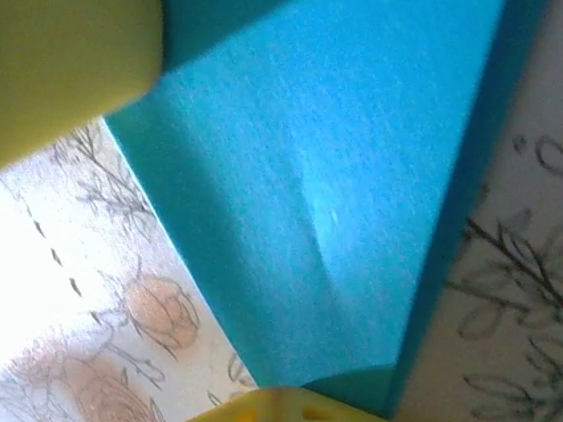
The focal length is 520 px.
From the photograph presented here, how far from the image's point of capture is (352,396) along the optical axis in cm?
8.4

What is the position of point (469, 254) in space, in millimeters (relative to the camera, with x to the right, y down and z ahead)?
(25, 6, 68)

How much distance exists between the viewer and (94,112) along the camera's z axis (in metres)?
0.07

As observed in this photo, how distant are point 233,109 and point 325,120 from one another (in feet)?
0.05

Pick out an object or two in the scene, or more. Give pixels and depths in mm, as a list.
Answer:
- paper (337, 178): 73 mm

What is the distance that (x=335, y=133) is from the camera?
0.07m

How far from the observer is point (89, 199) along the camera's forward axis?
0.10 meters

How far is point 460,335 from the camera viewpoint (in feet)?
0.24

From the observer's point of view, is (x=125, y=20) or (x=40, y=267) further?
(x=40, y=267)

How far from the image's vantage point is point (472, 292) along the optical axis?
0.229 ft

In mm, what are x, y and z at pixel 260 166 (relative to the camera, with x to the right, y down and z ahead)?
(-3, -7, 78)

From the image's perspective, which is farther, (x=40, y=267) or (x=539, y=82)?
(x=40, y=267)

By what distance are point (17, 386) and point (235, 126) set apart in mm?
114

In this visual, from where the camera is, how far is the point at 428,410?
7.9 centimetres

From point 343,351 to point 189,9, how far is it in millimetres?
57

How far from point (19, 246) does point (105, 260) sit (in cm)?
3.0

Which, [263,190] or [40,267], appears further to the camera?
[40,267]

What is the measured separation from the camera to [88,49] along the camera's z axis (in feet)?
0.22
